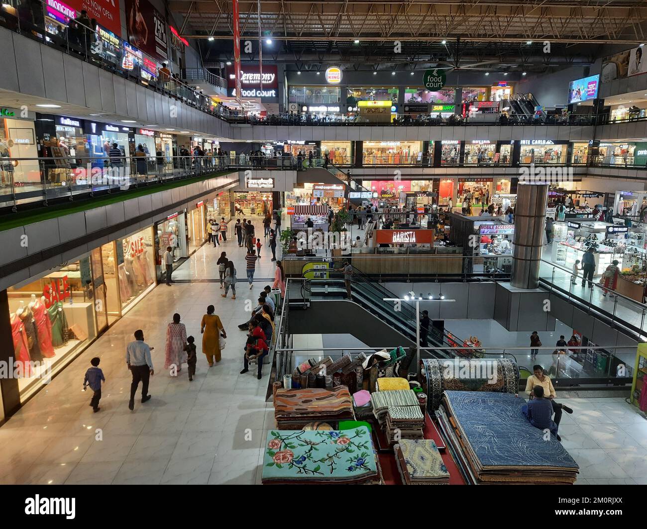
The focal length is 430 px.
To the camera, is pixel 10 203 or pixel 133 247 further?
pixel 133 247

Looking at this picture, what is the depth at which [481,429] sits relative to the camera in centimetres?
496

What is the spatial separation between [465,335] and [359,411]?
1192cm

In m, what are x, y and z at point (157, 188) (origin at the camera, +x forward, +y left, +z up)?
(12.66, 4.93, 2.27)

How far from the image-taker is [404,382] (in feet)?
20.3

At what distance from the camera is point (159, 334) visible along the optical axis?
1030cm

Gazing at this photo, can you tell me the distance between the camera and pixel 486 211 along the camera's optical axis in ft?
94.9

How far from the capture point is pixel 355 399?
5.86m

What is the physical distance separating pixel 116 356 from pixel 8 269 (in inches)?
161

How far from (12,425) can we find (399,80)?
40561mm

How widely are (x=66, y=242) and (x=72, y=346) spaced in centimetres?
323

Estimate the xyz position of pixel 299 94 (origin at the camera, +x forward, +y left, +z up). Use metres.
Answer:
(41.09, 2.33, 16.44)

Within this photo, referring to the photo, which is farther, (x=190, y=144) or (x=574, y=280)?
(x=190, y=144)

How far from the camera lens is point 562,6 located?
22828mm

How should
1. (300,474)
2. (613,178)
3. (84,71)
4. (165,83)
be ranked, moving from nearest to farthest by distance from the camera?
(300,474) → (84,71) → (165,83) → (613,178)

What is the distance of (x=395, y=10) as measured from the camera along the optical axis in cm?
2448

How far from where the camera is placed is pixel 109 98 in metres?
11.1

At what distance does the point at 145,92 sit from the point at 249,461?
40.2 feet

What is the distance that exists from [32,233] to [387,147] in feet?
111

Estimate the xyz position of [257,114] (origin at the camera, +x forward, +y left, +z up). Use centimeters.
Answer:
(3444, 533, 1212)

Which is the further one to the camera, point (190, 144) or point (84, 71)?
point (190, 144)

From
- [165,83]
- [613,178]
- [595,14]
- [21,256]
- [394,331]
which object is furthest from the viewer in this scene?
[613,178]
